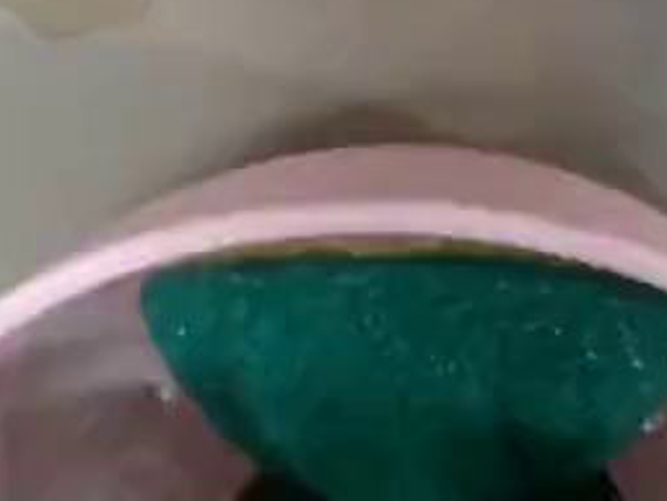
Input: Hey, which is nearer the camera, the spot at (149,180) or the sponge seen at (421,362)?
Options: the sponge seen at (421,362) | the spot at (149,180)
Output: the sponge seen at (421,362)
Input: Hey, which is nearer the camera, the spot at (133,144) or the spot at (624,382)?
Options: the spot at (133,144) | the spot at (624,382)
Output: the spot at (624,382)
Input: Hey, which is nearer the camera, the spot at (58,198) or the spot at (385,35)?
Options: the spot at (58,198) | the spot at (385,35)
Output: the spot at (385,35)
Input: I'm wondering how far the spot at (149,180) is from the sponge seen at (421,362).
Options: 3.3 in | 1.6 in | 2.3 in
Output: 2.3 in
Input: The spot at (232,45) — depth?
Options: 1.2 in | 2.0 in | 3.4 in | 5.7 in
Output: 5.7 in
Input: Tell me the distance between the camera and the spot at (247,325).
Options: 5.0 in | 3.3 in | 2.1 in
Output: 5.0 in
